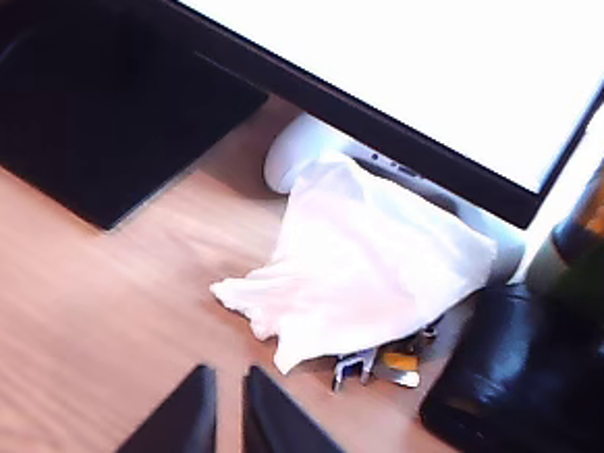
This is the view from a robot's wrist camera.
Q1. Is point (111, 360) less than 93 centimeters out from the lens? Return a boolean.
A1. true

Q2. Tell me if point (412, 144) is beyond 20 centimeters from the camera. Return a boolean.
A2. true

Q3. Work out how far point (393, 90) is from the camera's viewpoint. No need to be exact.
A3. 43 centimeters

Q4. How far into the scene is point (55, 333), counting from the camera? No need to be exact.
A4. 45 centimeters

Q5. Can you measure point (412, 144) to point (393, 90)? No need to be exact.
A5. 3 centimeters

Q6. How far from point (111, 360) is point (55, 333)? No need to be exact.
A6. 3 centimeters

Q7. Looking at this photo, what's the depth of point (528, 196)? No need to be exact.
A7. 42 centimeters

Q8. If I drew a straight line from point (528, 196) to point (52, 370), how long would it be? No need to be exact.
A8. 23 centimeters

